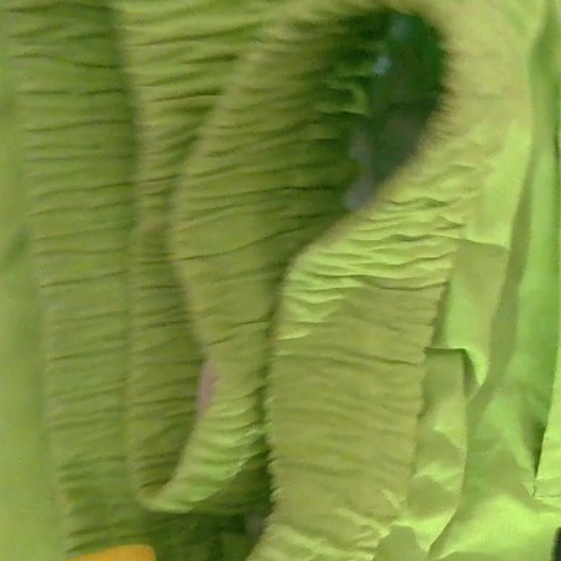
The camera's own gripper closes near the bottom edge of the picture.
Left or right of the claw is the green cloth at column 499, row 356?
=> right
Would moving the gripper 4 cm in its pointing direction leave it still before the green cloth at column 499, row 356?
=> Yes.
